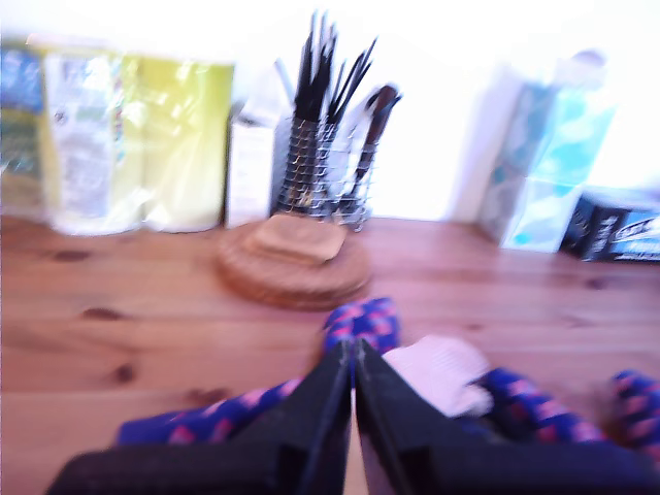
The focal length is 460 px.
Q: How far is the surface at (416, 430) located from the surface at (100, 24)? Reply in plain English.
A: Close to 0.683 meters.
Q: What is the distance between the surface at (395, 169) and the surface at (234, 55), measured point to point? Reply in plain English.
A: It's about 0.306 meters.
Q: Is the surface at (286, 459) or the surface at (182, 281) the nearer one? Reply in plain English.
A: the surface at (286, 459)
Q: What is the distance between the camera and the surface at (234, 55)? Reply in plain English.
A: About 0.658 meters.
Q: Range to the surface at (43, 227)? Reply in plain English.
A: About 0.583 meters from the camera.
